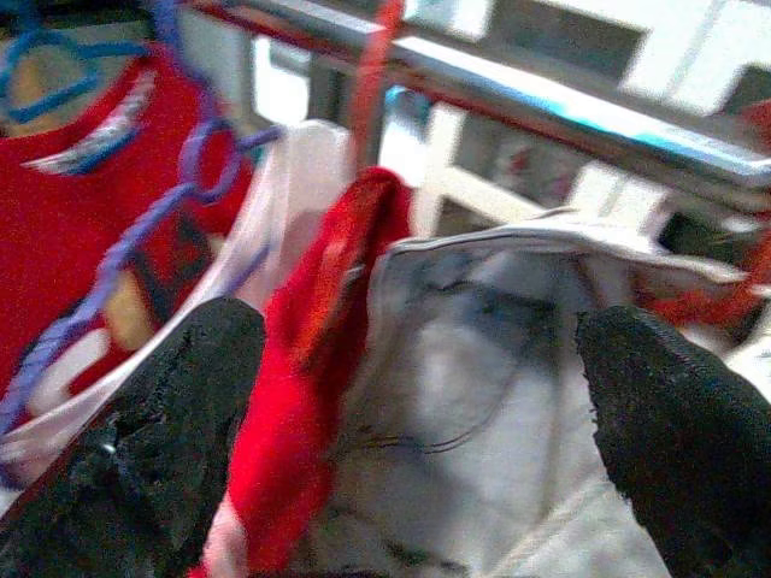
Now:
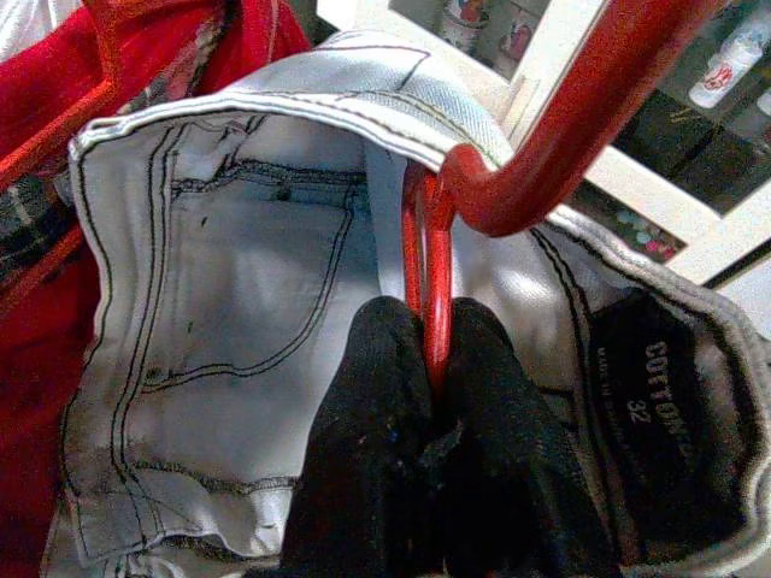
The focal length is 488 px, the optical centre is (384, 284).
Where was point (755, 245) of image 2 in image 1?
out of view
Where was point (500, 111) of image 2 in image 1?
hidden
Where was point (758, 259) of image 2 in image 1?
out of view
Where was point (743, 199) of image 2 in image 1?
out of view
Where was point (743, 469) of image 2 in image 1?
on the gripper
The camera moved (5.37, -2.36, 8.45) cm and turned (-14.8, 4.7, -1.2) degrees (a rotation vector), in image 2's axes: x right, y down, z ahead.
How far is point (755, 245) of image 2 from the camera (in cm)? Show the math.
In image 1: out of view, so can't triangulate
Depth ≈ 68.0 cm
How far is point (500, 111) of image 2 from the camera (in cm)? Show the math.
In image 1: hidden, so can't triangulate
Depth ≈ 77.5 cm
